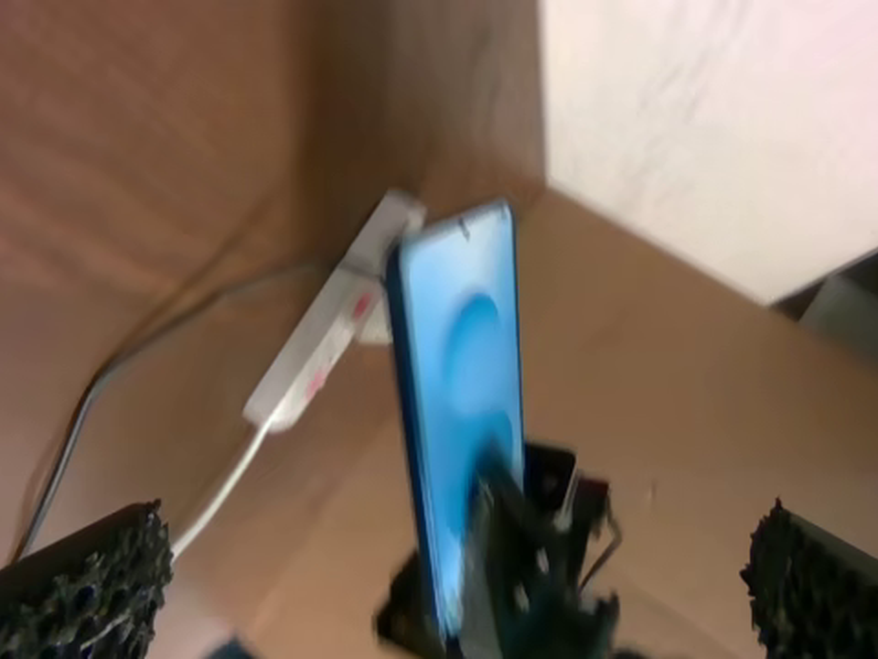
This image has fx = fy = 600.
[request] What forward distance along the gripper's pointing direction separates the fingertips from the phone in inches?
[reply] The phone is 4.1 inches ahead.
